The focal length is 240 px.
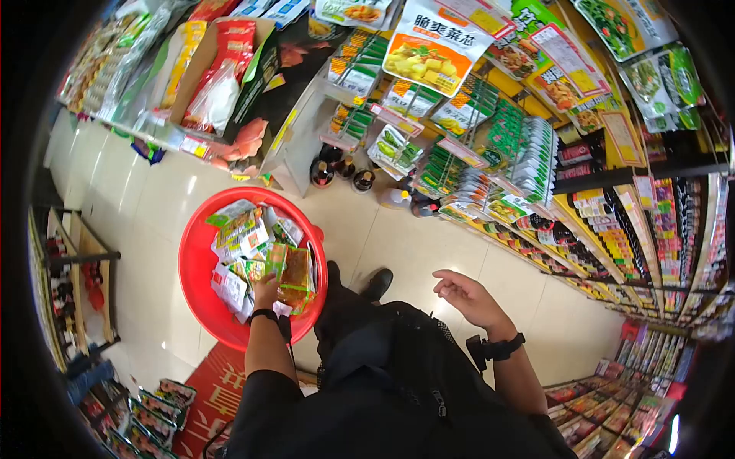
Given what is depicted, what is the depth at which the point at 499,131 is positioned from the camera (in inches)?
18.56

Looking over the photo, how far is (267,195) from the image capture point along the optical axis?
0.596 m

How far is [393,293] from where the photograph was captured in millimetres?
1294

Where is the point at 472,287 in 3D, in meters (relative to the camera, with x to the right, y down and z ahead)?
(0.152, 0.099, 0.390)

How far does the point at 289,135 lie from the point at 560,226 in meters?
1.135

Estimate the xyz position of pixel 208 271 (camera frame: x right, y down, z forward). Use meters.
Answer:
(-0.635, 0.143, 0.657)

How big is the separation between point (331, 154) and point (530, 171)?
950 mm

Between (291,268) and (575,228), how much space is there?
3.413ft

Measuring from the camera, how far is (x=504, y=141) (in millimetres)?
480

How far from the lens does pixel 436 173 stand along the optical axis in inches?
26.66

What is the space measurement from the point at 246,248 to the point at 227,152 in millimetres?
370

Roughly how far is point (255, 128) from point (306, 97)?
0.134 metres

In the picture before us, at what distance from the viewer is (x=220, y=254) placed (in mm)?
665

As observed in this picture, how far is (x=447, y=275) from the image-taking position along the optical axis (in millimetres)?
418

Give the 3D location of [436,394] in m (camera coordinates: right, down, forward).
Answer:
(0.056, 0.184, 0.214)

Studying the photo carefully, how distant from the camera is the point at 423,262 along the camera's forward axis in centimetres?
139.8

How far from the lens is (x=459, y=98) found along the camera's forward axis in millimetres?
448
